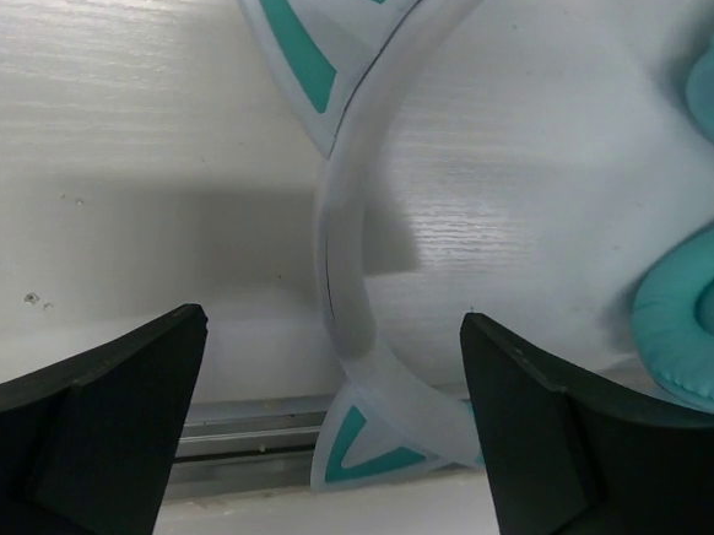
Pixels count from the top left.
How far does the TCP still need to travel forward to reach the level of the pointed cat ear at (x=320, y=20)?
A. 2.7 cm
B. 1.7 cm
A.
